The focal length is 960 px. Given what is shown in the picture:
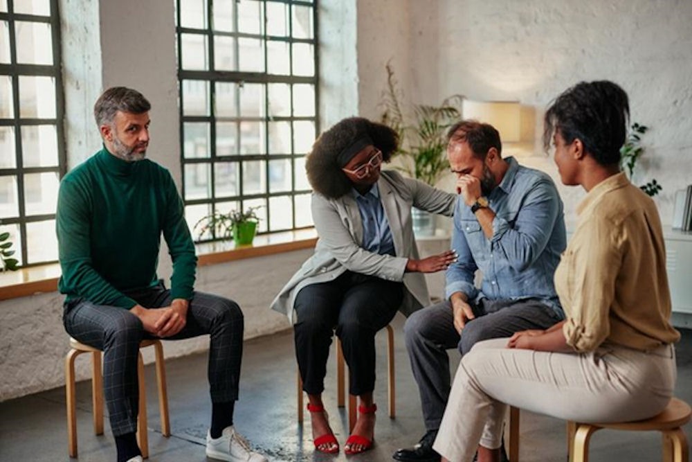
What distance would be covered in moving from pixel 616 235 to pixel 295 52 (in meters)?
4.24

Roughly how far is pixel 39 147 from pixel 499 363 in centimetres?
310

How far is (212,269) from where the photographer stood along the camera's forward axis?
17.8 feet

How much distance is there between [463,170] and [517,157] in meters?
3.11

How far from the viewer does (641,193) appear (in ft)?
8.54

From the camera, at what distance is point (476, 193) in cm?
340

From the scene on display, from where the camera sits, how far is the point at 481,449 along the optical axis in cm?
311

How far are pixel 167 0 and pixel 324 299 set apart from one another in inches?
85.5

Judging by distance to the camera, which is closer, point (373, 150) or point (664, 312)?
point (664, 312)

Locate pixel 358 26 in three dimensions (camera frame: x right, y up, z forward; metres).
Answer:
(0.08, 1.37, 6.41)

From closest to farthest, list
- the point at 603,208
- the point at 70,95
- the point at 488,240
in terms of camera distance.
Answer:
the point at 603,208 < the point at 488,240 < the point at 70,95

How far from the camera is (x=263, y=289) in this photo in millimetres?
5766

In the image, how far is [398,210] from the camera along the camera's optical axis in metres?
3.96

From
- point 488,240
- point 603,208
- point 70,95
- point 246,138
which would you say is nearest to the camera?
point 603,208

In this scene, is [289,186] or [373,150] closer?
[373,150]

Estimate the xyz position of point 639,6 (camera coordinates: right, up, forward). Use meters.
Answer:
(1.83, 1.40, 5.96)

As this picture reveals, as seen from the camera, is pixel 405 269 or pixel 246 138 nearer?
pixel 405 269

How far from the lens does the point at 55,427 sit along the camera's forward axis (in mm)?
4164

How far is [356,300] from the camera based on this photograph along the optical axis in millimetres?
3797

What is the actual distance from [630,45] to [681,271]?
58.5 inches

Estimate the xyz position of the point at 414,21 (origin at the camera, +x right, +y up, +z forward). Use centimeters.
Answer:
(49, 151, 686)

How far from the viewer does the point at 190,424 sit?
13.6ft

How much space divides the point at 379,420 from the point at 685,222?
259cm
